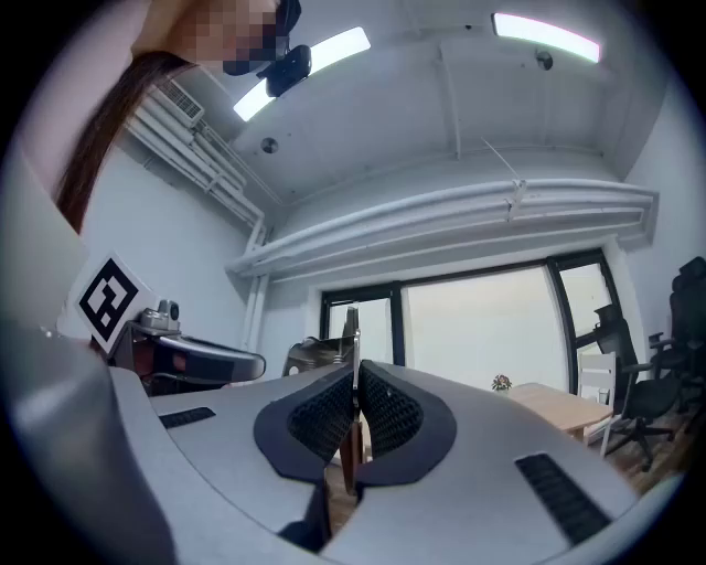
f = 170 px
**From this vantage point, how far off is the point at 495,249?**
3.8 feet

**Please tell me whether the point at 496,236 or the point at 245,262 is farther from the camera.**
The point at 245,262

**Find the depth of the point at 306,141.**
5.2 feet

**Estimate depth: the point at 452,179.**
4.8 feet

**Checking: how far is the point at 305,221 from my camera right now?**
7.0 feet

